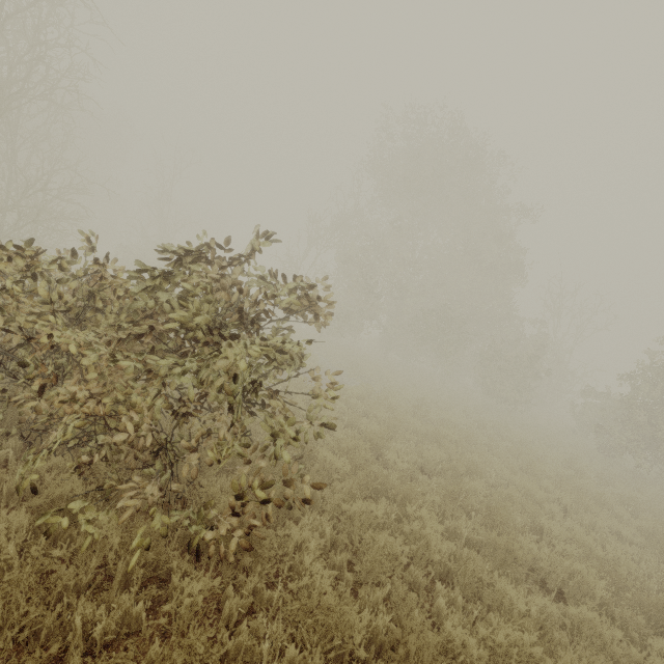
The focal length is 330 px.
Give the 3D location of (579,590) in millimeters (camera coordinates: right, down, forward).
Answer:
(3872, 4051, 5195)

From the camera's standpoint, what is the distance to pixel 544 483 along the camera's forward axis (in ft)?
29.9

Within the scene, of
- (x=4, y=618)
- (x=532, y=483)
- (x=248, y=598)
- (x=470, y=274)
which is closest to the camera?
(x=4, y=618)

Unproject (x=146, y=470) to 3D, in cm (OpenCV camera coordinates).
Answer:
(-228, 171, 409)

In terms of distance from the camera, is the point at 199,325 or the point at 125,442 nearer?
the point at 199,325

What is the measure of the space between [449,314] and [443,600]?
18.3 meters

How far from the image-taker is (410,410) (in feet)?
41.5

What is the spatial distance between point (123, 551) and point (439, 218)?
2769 cm

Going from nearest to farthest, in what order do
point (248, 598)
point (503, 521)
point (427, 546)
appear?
point (248, 598) → point (427, 546) → point (503, 521)

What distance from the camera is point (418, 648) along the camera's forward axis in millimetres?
3354

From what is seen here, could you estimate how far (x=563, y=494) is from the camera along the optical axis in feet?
28.3

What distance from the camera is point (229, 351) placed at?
312 centimetres

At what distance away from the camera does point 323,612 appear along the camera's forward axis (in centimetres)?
319

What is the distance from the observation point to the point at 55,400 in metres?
3.66

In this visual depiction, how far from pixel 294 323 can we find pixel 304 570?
28886 millimetres

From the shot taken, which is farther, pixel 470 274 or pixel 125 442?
pixel 470 274

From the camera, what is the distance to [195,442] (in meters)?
3.78

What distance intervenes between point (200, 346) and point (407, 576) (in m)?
4.04

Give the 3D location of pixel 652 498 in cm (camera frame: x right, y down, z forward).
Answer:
(1184, 616, 1228)

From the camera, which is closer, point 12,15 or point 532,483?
point 532,483

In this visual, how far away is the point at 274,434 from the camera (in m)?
3.64

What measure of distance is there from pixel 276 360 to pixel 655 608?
265 inches

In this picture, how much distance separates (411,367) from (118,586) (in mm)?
25357
